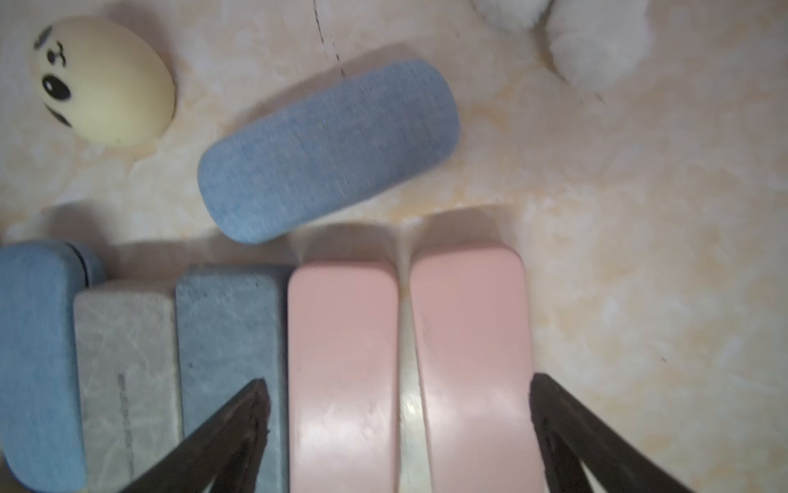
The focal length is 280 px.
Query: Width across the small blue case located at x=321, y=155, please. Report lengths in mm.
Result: Looks like 66 mm.
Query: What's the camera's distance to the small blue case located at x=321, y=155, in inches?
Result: Close to 6 in.
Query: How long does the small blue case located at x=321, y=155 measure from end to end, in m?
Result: Estimated 0.16 m.
